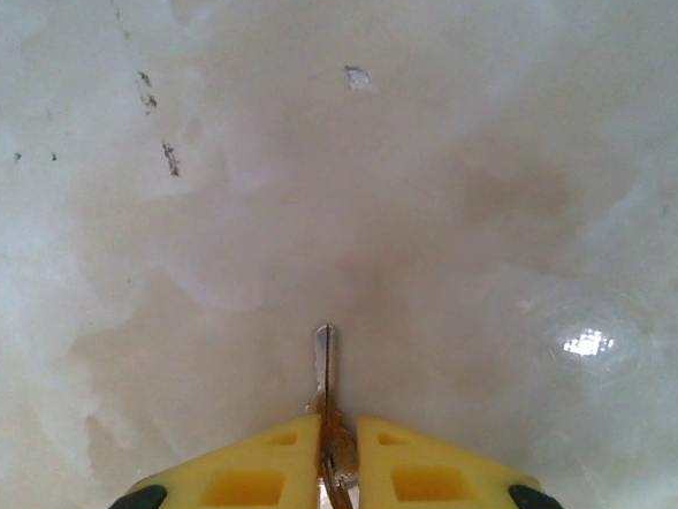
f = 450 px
<question>Any idea how far the point at 280,245 is from the thin dark-grey metal key seen at 327,361? Answer in inches.</question>
<answer>About 1.0in.</answer>
<question>Using depth, how far is the point at 30,286 from the point at 303,261? Answer in inches.</question>
<answer>About 2.4in.</answer>
<question>Check whether the distance from the camera to the point at 33,276 is below 5.5in. Reply YES or NO.</question>
<answer>YES.</answer>
<question>How far from the point at 341,392 is the point at 75,495? Answer in inches.</question>
<answer>About 2.7in.</answer>
